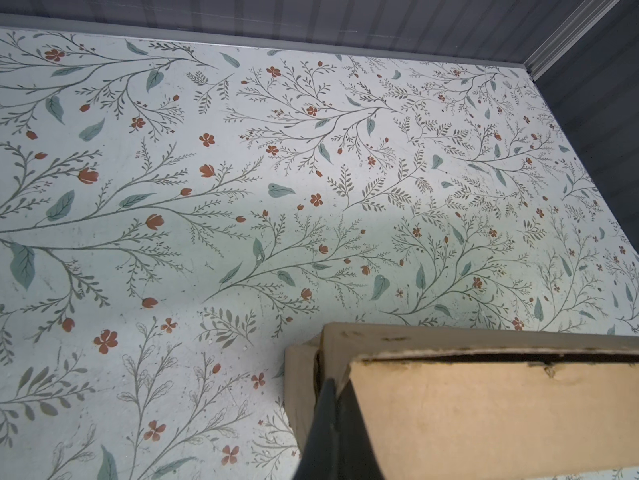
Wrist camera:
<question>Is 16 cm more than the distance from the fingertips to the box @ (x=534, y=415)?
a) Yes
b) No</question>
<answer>a)</answer>
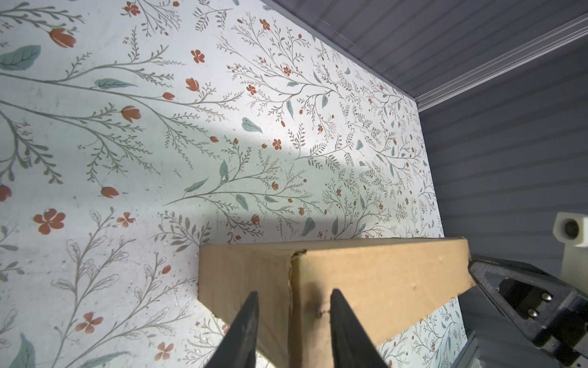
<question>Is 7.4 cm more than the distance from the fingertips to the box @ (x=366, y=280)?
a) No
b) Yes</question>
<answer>b)</answer>
